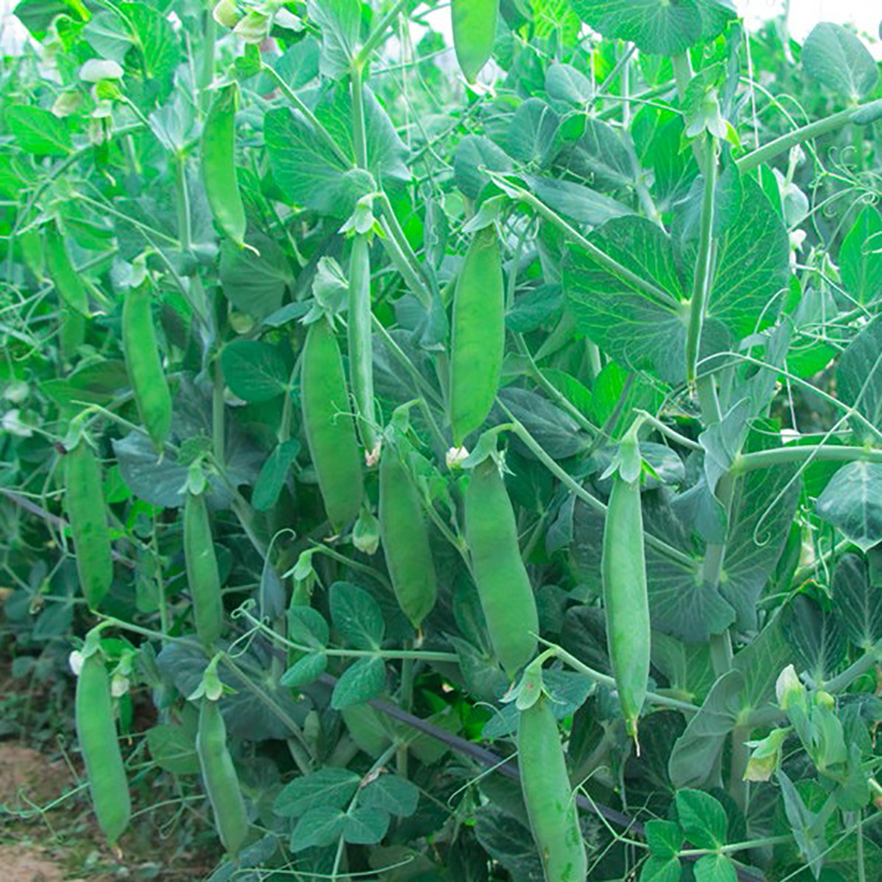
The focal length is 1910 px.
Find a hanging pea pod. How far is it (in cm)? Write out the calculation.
Location: (627, 585)
Endpoints: (624, 437), (637, 748)
Apparent size = √((637 - 624)² + (748 - 437)²) = 311 px
Physical size ≈ 9.4 cm
Distance = focal length × physical size / apparent size = 1910 × 9.4 / 311 = 57.7 cm
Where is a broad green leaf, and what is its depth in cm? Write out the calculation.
Location: (706, 735)
Endpoints: (682, 786), (737, 671)
Apparent size = √((737 - 682)² + (786 - 671)²) = 127 px
Physical size ≈ 4.4 cm
Distance = focal length × physical size / apparent size = 1910 × 4.4 / 127 = 66.2 cm
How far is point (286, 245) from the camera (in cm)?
78.3
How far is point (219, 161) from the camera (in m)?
0.680
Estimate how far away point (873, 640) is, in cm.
63.4
